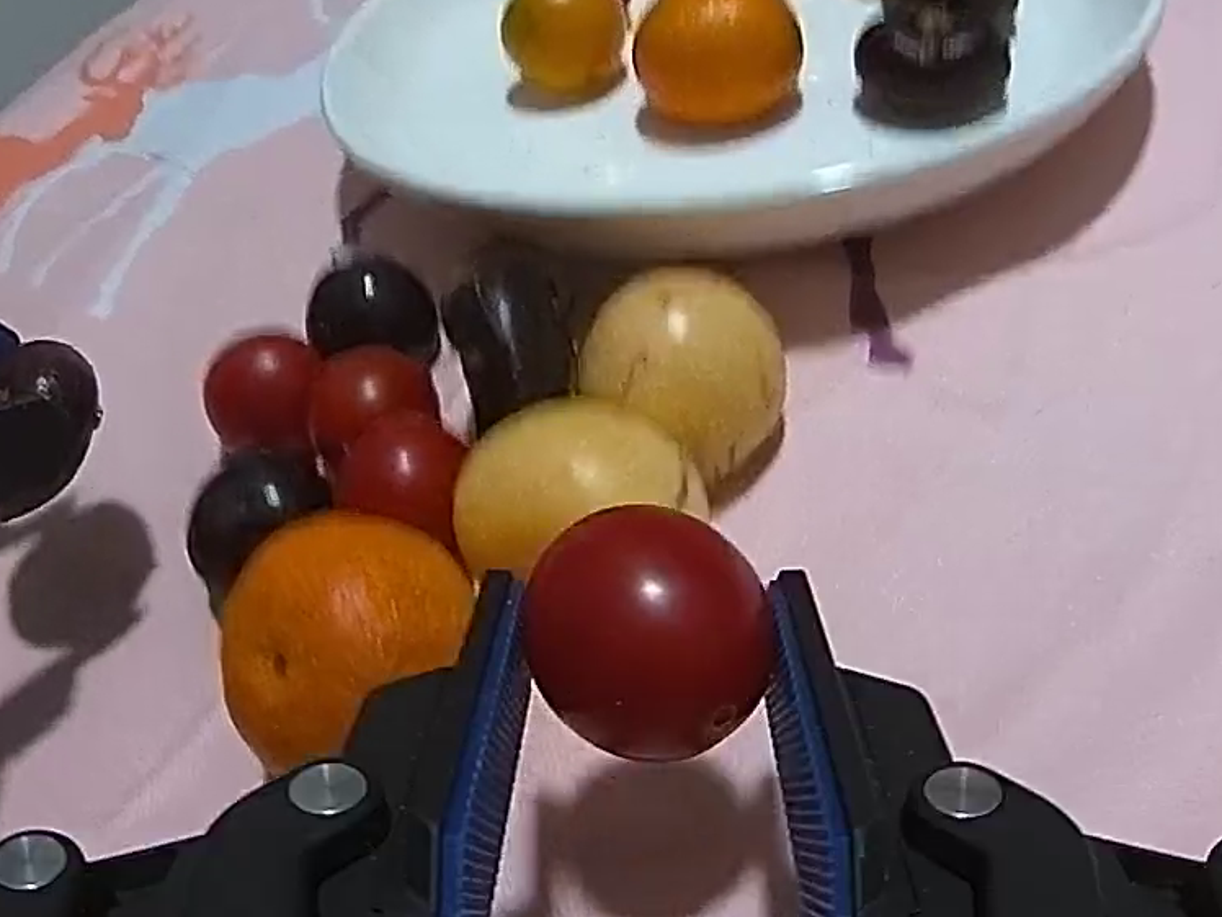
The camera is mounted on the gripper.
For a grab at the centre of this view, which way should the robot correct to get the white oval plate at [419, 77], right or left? Left.
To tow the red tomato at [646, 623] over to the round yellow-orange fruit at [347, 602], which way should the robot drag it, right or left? Left.
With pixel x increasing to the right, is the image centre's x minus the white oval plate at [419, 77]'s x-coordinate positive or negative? Positive.
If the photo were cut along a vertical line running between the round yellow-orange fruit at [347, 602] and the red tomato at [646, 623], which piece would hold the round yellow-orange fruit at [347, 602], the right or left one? Left.
